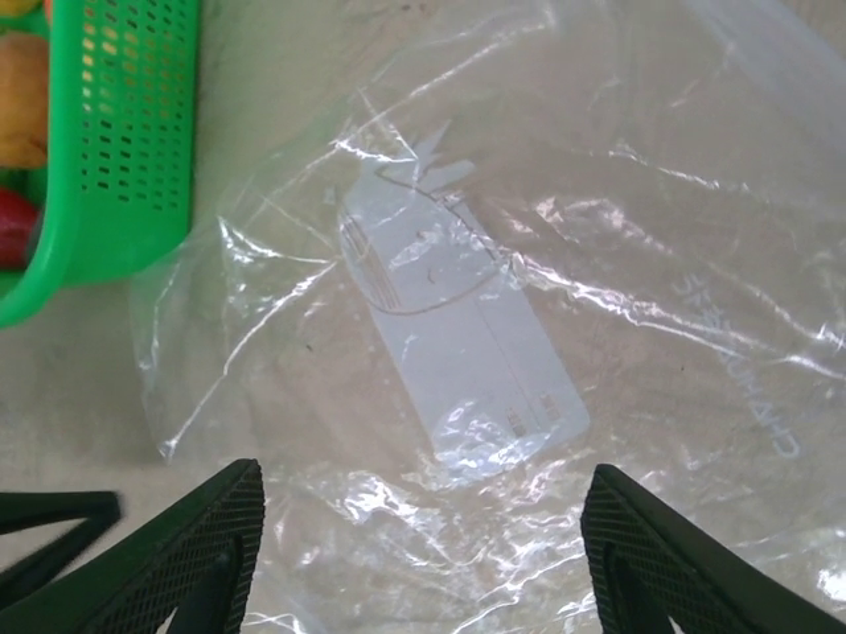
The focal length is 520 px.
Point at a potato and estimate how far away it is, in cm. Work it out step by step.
Pixel: (24, 53)
Edge pixels: (24, 33), (24, 168)
Span in pixels = 168 - 33 = 135 px
Real span ≈ 8.3 cm
Distance from the camera = focal length × real span / span in pixels = 520 × 8.3 / 135 = 32.0 cm
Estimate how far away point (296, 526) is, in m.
0.280
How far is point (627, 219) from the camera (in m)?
0.210
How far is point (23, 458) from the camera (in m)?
0.391
